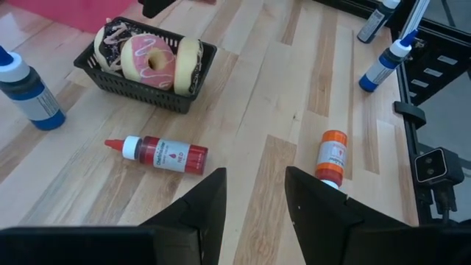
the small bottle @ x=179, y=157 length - 122 millimetres
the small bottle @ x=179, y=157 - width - 32 millimetres
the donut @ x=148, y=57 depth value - 314 millimetres
